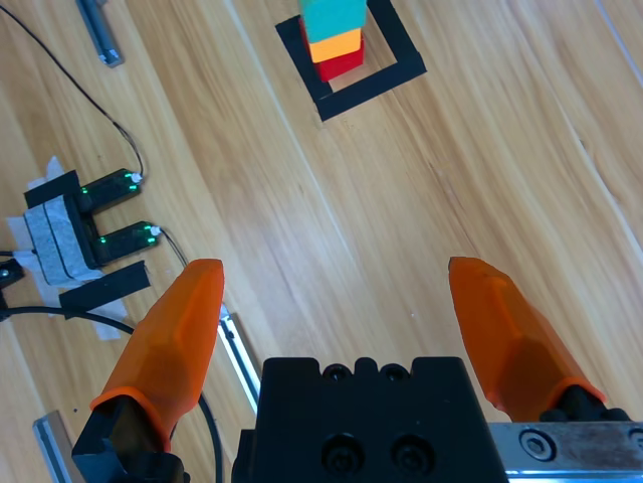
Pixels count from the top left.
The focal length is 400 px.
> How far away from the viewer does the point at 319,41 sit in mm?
287
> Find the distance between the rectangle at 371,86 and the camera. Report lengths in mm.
349
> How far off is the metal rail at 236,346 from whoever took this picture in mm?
344
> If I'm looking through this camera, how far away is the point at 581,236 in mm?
327
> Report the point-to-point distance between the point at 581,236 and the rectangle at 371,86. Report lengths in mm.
221
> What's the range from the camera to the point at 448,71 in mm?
343
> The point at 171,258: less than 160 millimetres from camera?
Nope.
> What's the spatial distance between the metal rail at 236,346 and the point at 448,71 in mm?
304
